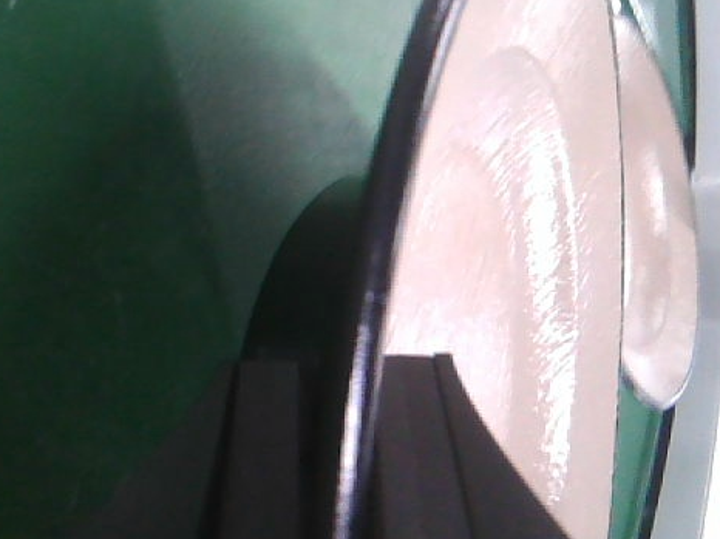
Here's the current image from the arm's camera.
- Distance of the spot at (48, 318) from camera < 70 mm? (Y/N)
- N
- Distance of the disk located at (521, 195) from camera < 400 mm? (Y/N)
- Y
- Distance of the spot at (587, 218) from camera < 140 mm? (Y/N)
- N
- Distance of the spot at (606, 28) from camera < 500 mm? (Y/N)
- Y
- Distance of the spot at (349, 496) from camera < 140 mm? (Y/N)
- Y
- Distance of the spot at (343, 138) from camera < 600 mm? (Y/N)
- Y
